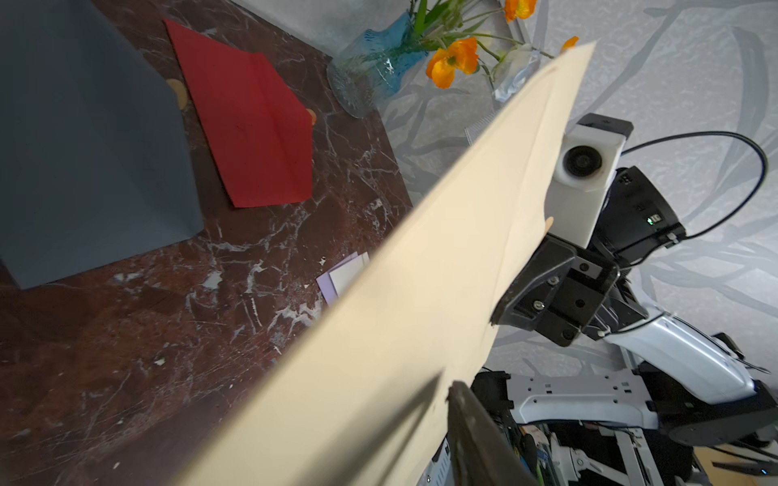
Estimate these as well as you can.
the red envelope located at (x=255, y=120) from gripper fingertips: 40.4 centimeters
